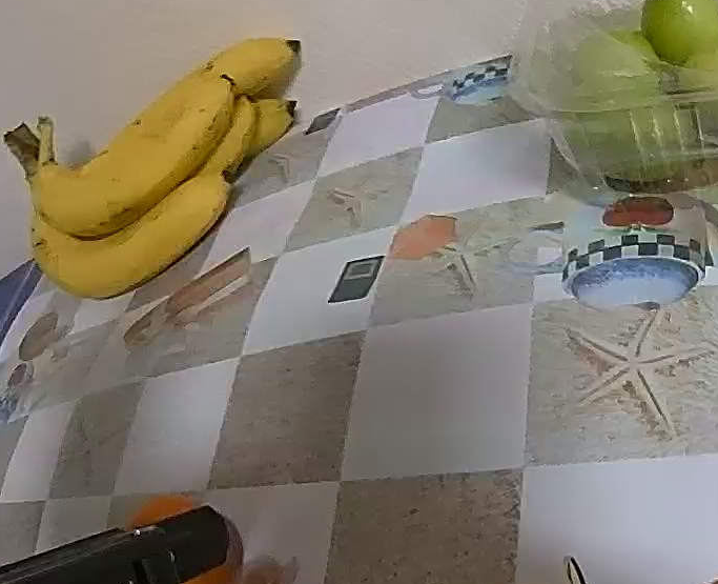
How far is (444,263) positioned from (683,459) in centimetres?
12.8

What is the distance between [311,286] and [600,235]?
129mm

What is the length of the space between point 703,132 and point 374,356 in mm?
145

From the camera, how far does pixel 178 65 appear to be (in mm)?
421

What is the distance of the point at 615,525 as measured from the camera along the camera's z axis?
157mm

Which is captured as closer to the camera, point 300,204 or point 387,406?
point 387,406

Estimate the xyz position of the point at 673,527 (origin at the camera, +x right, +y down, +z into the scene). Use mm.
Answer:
(83, 61, 148)

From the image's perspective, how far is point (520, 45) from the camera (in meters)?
0.25

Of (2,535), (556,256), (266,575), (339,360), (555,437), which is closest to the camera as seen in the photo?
(555,437)

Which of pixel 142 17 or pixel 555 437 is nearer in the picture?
pixel 555 437

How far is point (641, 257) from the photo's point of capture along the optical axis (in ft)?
0.69

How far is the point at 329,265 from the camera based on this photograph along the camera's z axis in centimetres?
29.9

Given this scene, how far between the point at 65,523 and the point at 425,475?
207 millimetres

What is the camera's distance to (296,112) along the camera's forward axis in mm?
429

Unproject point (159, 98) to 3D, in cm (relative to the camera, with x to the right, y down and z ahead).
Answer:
(-13.5, -13.3, 40.3)

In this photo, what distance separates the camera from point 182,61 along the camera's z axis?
417 mm

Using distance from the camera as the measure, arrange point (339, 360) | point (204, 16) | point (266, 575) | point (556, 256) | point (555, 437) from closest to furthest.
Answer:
point (555, 437), point (266, 575), point (556, 256), point (339, 360), point (204, 16)

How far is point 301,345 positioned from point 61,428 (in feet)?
0.59

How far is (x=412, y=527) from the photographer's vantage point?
0.625ft

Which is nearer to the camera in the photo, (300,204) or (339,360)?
(339,360)

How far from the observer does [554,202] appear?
25.3 centimetres

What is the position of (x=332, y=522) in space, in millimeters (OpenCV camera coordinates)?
(-10, 76, 208)

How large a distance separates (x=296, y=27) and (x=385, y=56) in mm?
59
